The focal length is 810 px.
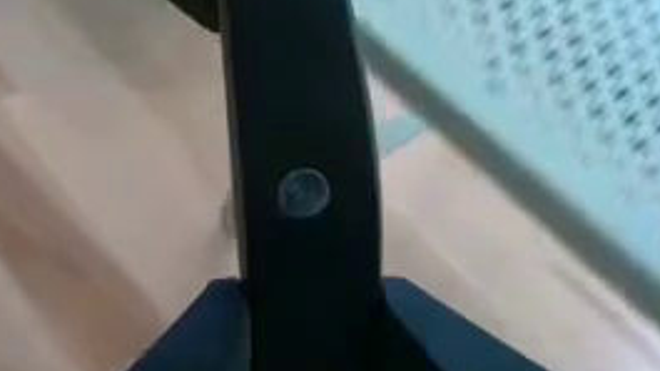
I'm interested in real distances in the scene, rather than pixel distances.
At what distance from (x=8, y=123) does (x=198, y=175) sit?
96 millimetres

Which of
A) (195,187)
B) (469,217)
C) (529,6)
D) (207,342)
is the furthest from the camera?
(469,217)

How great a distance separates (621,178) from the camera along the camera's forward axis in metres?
0.242

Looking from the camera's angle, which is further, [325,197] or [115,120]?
[115,120]

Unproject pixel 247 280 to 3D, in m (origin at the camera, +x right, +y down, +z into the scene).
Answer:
(-0.010, 0.012, 0.098)

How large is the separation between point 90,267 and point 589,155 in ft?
0.692

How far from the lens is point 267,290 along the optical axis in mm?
99

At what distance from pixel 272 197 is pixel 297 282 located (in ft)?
0.036

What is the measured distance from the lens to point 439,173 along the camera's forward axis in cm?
44.3

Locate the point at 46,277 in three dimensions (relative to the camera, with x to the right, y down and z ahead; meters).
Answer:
(-0.122, 0.040, 0.336)

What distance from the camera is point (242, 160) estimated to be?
0.096m

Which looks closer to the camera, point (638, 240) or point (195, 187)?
point (638, 240)

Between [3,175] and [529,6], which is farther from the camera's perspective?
[3,175]

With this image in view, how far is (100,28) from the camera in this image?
439mm

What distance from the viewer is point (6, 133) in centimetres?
37.6

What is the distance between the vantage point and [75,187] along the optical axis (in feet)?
1.209

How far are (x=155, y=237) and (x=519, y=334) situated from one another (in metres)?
0.176

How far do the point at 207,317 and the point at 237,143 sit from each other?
2.1 centimetres

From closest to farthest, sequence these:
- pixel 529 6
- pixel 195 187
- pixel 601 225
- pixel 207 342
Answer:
pixel 207 342 → pixel 601 225 → pixel 529 6 → pixel 195 187

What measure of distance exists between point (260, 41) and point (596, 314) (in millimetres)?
356

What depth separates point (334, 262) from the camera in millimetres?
99

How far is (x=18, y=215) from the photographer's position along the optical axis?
350mm

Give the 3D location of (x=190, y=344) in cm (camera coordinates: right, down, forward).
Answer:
(-1.4, 1.6, 8.2)
